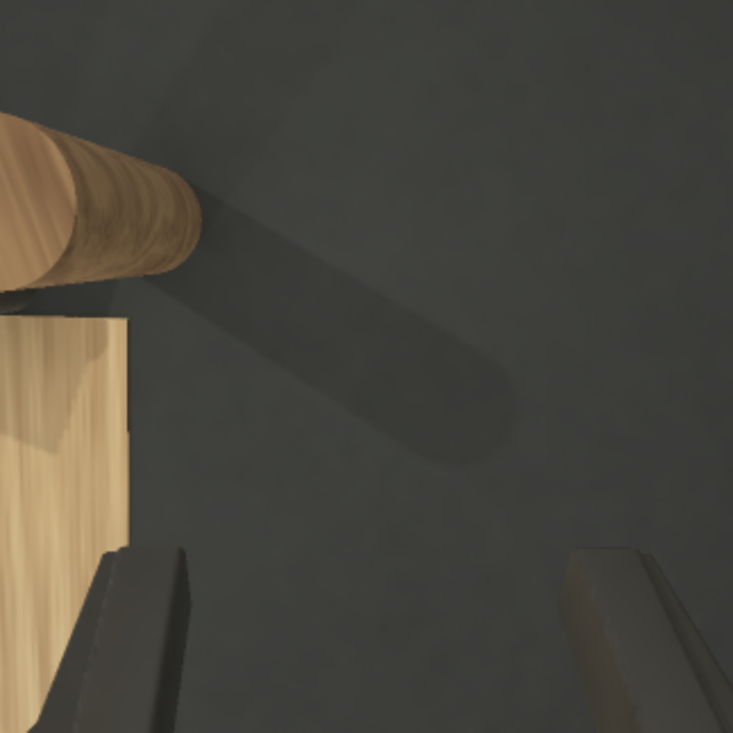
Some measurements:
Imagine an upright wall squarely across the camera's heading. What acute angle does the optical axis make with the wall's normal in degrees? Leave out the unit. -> 81
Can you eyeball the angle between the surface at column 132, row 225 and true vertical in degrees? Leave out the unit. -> 0
